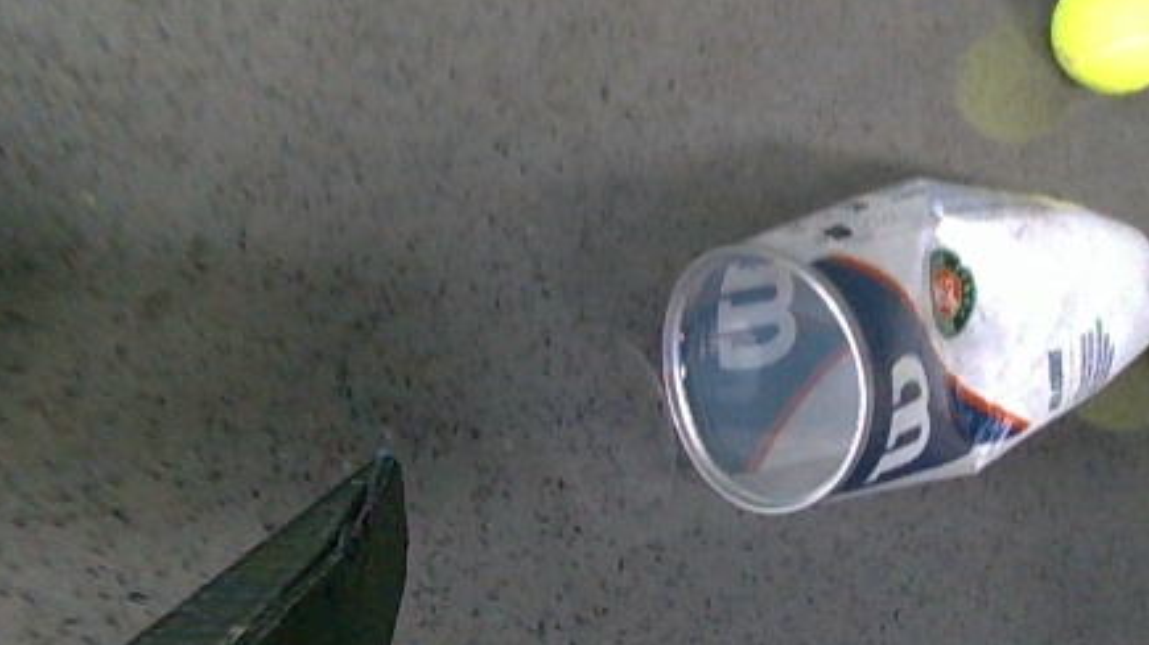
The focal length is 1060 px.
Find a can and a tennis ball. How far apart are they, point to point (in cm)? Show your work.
Can: pixel (870, 347), depth ≈ 28.6 cm
Tennis ball: pixel (1121, 19), depth ≈ 51.6 cm
Offset in the image plane ≈ 21.3 cm
Depth offset = 51.6 − 28.6 = 23.0 cm
Straight-line distance = √(offset in the image plane² + depth offset²) = √(21.3² + 23.0²) = 31.3 cm
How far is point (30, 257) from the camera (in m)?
0.223
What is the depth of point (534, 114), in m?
0.323
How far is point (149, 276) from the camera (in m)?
0.237
